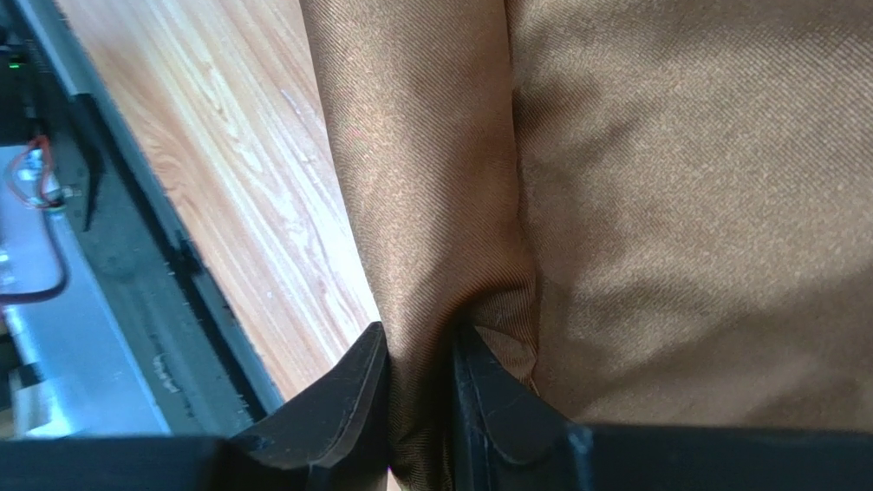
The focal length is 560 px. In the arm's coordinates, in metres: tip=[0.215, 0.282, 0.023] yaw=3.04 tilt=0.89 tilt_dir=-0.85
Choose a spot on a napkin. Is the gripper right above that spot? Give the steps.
Napkin: pixel (709, 154)
Where the gripper would land: (458, 316)
Offset right in the picture: about 0.061 m
Offset up in the picture: about 0.050 m
Picture right, in the arm's axes = (cos(yaw), sin(yaw)) = (cos(3.04), sin(3.04)) = (-0.995, 0.101)
Picture up, in the arm's axes = (-sin(yaw), cos(yaw)) = (-0.101, -0.995)
Move = offset right * picture right + offset up * picture up = 0.061 * (-0.995, 0.101) + 0.050 * (-0.101, -0.995) = (-0.066, -0.044) m
New position = tip + move = (0.215, 0.282) + (-0.066, -0.044) = (0.149, 0.238) m
Length of the move = sqrt((-0.066)^2 + (-0.044)^2) = 0.079 m
Lined up (within 0.02 m)? 0.079 >= 0.02, so no
